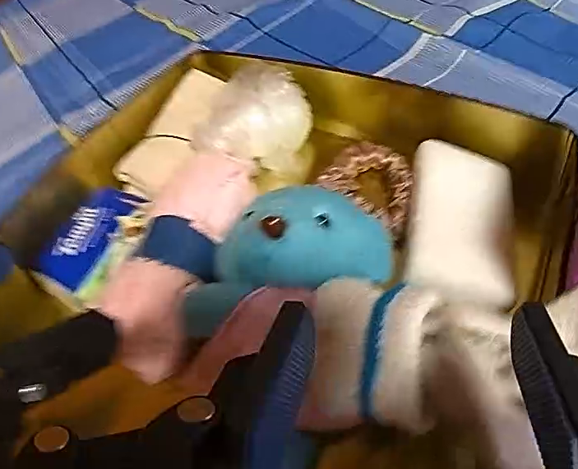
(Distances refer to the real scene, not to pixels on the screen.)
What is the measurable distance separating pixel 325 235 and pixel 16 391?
0.135m

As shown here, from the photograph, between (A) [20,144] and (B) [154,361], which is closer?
(B) [154,361]

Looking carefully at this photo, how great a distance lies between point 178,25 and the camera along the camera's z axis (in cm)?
49.8

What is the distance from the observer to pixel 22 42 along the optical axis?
1.798 ft

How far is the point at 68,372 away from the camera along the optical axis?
0.136 metres

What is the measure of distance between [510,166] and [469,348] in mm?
166

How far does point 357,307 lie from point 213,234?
105mm

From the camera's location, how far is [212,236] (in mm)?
263

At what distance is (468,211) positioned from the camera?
248 millimetres

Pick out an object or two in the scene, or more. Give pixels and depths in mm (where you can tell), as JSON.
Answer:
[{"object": "blue band", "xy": [375, 356]}, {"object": "gold tray", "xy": [390, 97], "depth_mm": 304}, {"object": "teal teddy bear", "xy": [299, 236], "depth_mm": 201}]

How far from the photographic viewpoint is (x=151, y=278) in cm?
23.6

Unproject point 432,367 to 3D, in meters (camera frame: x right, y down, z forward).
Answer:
(0.047, 0.046, 0.162)

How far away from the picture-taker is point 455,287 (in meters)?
0.220

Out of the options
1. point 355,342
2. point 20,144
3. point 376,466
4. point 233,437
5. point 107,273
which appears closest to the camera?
point 233,437

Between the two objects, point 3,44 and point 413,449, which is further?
point 3,44

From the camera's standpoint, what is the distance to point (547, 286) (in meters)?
0.207

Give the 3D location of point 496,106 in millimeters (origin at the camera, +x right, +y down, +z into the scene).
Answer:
(119, -74, 269)

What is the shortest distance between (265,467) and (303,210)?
0.467ft
